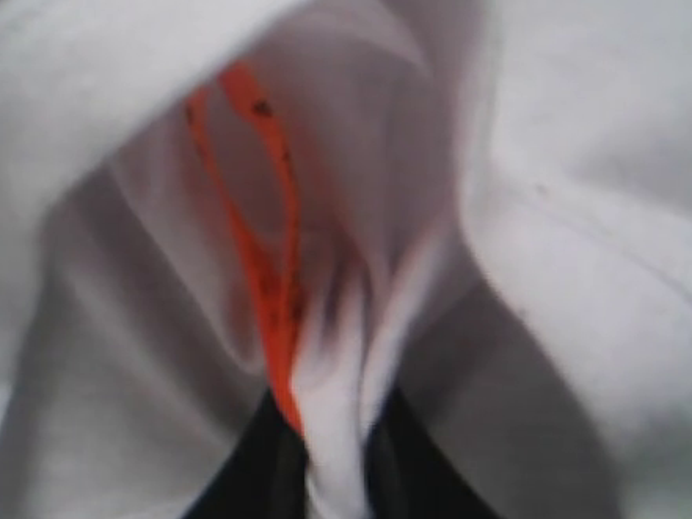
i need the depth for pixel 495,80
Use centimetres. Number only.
10.7

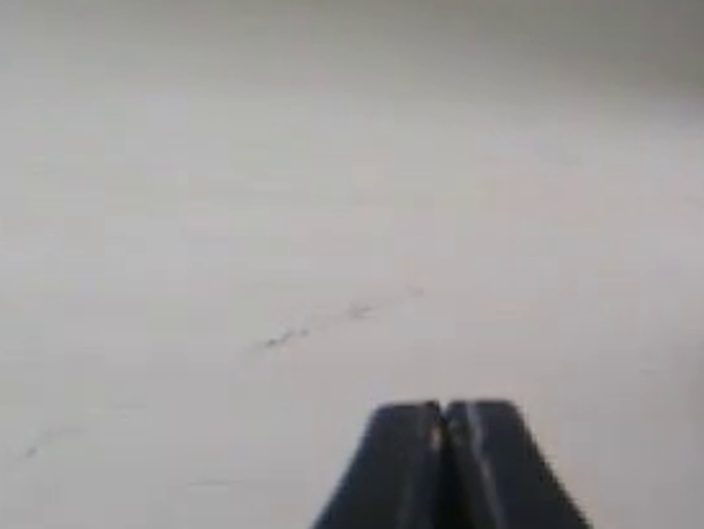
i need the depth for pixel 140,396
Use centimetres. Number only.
37.2

